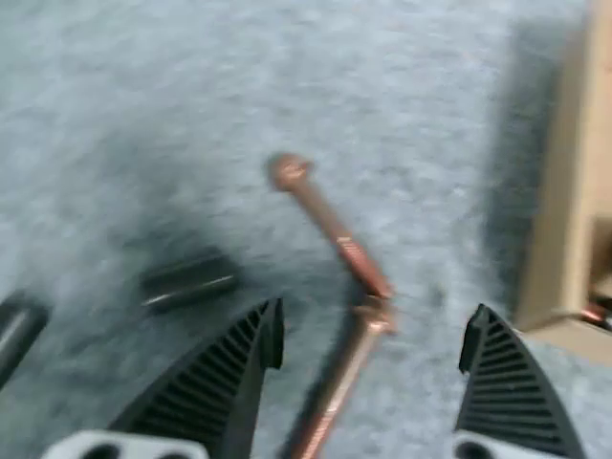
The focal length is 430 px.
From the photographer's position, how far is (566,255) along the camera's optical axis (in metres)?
0.145

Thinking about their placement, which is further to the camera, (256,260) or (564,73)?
(564,73)

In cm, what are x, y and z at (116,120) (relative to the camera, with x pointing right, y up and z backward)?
(-9.6, 5.3, -20.8)

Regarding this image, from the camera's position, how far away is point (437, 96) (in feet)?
0.712

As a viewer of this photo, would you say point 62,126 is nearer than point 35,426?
No

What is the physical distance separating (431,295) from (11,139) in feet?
0.671

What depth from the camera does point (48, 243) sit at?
0.183 m

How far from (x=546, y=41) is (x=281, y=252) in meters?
0.184

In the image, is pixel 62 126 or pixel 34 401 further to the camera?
pixel 62 126

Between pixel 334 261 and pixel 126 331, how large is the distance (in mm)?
87

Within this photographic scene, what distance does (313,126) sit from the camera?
20.9cm

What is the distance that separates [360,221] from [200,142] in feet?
0.277

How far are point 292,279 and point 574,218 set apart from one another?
10.6 centimetres

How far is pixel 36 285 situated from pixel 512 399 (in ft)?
0.581

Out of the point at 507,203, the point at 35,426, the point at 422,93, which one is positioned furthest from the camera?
the point at 422,93

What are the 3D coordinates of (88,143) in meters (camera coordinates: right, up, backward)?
(-0.107, 0.040, -0.202)

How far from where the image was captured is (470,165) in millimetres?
202

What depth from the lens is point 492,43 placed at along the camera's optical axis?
0.758 feet

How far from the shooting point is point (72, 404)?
15.9cm

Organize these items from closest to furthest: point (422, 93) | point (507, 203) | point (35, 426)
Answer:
point (35, 426)
point (507, 203)
point (422, 93)

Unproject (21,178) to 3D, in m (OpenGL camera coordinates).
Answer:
(-0.133, 0.023, -0.195)

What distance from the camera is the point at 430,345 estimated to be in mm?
170

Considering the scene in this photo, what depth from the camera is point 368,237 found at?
0.187 meters
